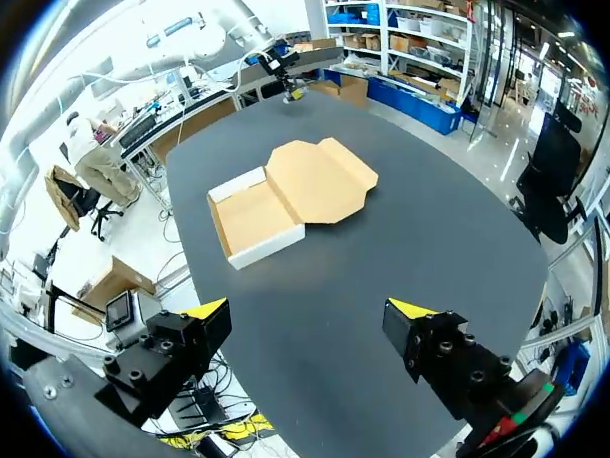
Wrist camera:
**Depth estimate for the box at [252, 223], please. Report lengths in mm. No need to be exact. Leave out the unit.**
417

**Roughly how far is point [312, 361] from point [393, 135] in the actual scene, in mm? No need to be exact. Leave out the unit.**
609

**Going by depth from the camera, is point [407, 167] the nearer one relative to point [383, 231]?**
no

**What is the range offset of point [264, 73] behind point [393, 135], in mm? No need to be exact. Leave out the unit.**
1036

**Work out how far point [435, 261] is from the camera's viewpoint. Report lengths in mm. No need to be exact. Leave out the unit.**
322

